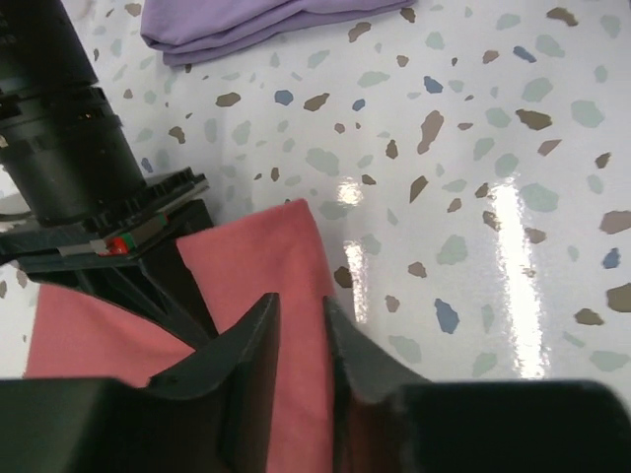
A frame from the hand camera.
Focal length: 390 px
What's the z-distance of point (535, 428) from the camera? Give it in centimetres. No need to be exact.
Roughly 3 cm.
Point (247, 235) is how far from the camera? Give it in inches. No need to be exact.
Close to 8 in.
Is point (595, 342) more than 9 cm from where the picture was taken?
Yes
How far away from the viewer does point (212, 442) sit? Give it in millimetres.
Estimated at 61 mm.
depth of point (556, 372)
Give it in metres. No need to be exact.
It's roughly 0.19 m from the lens.
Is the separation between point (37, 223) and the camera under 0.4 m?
Yes
